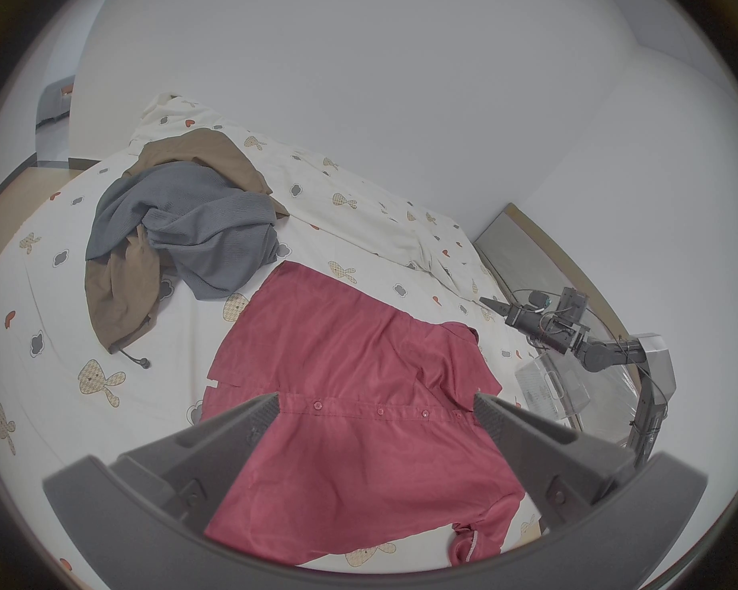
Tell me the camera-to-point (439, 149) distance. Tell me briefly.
Close to 894 millimeters.
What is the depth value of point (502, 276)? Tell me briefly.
1154 millimeters from the camera.
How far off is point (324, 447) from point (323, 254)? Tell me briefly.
About 416 millimeters, straight-line.
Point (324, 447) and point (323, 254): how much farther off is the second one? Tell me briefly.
About 275 millimeters.
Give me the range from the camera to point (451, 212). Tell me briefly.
Close to 1200 millimeters.
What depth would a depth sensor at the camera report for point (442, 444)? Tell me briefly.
That's 307 millimeters.
